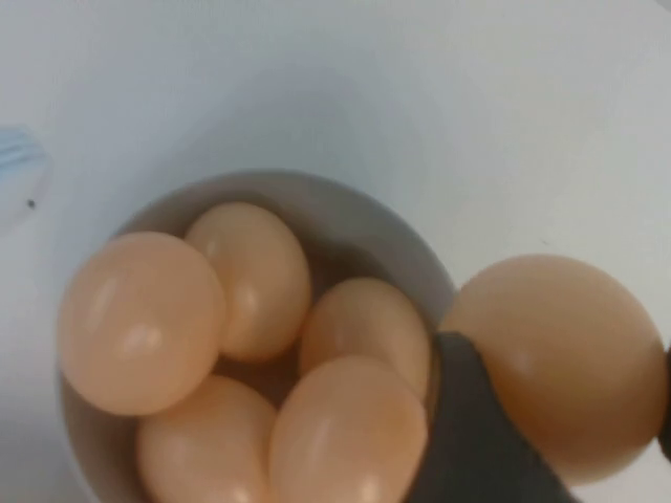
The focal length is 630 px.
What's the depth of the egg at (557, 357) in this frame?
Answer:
0.11 m.
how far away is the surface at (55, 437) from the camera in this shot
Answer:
0.22 m.
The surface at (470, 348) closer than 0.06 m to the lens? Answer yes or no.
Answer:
No.
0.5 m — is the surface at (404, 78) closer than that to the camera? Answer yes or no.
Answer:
Yes.
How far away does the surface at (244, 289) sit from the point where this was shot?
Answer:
0.18 m.
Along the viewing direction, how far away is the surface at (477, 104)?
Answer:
0.28 m.
